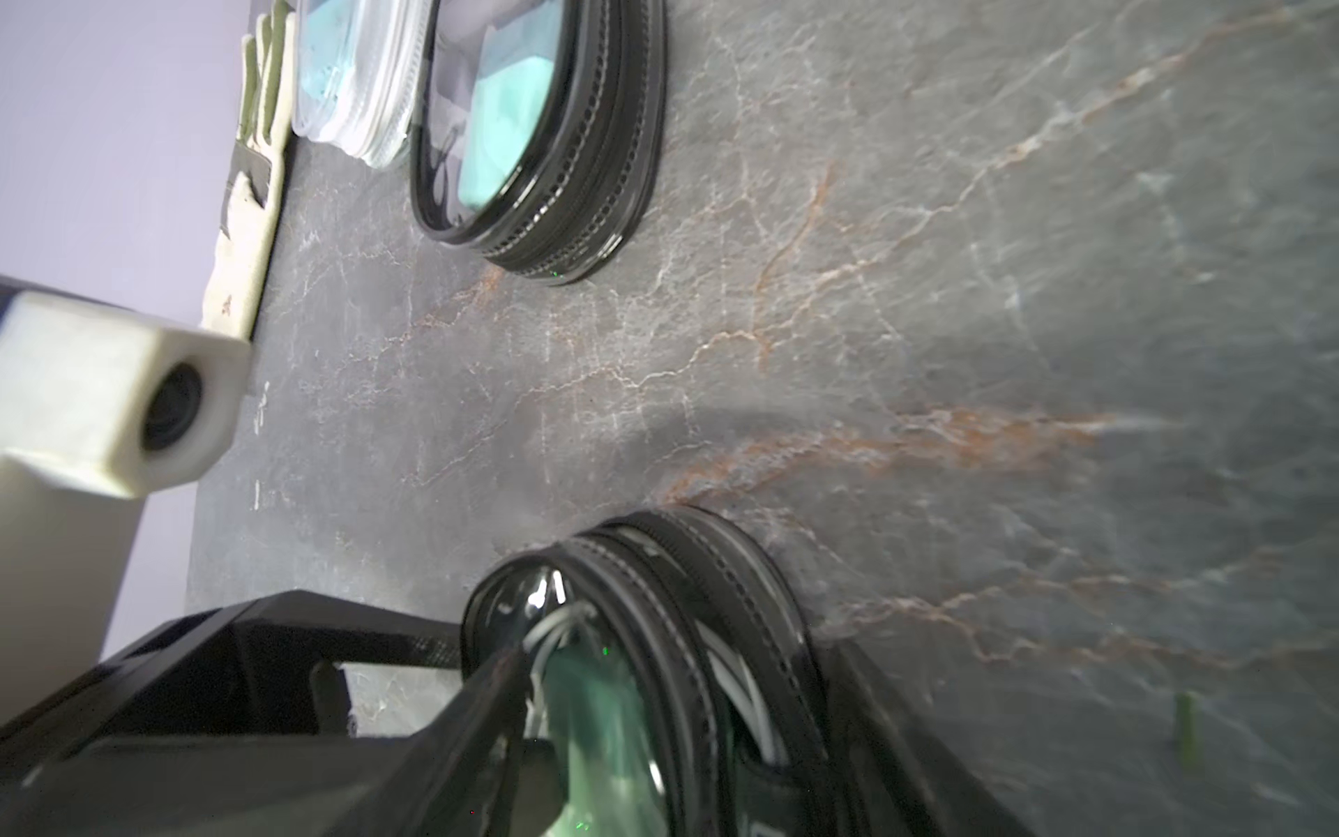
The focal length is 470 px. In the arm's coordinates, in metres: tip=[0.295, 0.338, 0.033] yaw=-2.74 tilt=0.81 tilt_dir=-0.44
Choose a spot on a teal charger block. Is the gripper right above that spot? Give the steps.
Teal charger block: at (602, 724)
Going straight down, the gripper lands at: (675, 674)
Offset right in the image ~ -0.011 m
Offset up in the image ~ -0.008 m
Image right, in the arm's axes = (cos(yaw), sin(yaw)) = (cos(-2.74), sin(-2.74)) = (-0.920, -0.391)
Image up, in the arm's axes = (-sin(yaw), cos(yaw)) = (0.391, -0.920)
Move = offset right * image right + offset up * image up = -0.011 * (-0.920, -0.391) + (-0.008) * (0.391, -0.920) = (0.007, 0.012) m
Goal = tip + move = (0.295, 0.338) + (0.007, 0.012) = (0.302, 0.350) m
Length of the move = sqrt(0.007**2 + 0.012**2) = 0.014 m
Lined up (within 0.02 m)? 0.014 < 0.02, so yes
